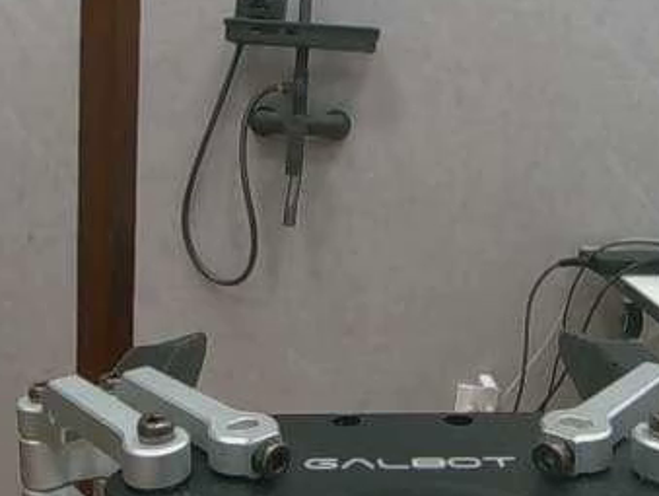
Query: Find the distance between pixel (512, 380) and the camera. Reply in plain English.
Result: Looks like 157 cm.
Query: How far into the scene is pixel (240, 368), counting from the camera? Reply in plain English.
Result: I'd estimate 159 cm.
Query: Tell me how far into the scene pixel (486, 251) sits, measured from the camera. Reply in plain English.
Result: About 152 cm.
